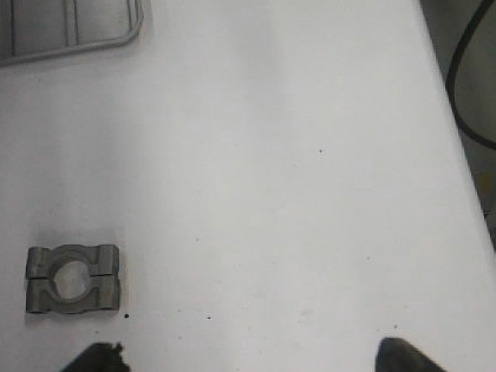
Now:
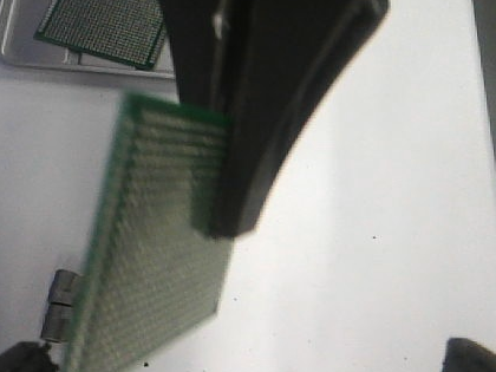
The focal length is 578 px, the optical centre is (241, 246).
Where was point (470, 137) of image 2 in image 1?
[402, 28]
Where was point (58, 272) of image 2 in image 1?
[30, 250]
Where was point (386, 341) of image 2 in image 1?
[347, 247]
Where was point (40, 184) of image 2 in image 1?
[1, 176]
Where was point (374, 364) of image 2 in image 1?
[339, 270]
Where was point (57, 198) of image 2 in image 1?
[18, 185]
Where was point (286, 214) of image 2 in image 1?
[231, 149]
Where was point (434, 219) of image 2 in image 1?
[376, 119]
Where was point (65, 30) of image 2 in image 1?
out of view
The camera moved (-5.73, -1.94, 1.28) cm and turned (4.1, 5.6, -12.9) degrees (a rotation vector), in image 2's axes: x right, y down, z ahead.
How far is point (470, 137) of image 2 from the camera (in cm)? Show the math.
Match in image 1: (402, 28)
Lens distortion: small
With the camera's turn undone = (402, 28) rotated by (-4.1, -5.6, 12.9) degrees = (378, 112)
Shift in x = 378 - 470 = -92 px
Pixels from centre = 378 - 241 = 137 px
Depth = (focal length × move right - pixels from centre × move ahead) / shift = (578 × (-5.73) - 137 × 1.28) / (-92) = (-3311.94 - 175.36) / (-92) = -3487.3 / (-92) = 37.9 cm
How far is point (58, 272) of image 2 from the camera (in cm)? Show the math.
Match in image 1: (30, 250)
Lens distortion: small
With the camera's turn undone = (30, 250) rotated by (-4.1, -5.6, 12.9) degrees = (-36, 236)
Shift in x = -36 - 58 = -94 px
Pixels from centre = -36 - 241 = -277 px
Depth = (focal length × move right - pixels from centre × move ahead) / shift = (578 × (-5.73) - (-277) × 1.28) / (-94) = (-3311.94 - (-354.56)) / (-94) = -2957.38 / (-94) = 31.5 cm
